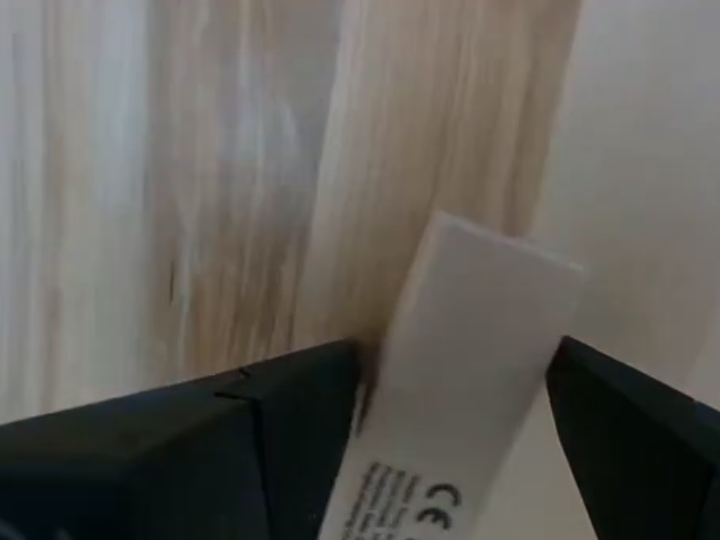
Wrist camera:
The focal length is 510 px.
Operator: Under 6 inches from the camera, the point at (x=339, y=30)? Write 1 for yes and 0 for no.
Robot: 1
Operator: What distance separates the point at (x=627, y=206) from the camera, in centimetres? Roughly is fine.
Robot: 10 centimetres
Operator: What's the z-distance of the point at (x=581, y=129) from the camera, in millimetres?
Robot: 93 millimetres
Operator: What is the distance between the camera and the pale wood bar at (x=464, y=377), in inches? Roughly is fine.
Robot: 4 inches
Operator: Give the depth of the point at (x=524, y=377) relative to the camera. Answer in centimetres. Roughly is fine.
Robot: 9 centimetres
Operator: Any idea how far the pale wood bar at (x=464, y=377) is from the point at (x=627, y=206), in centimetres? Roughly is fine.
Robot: 5 centimetres
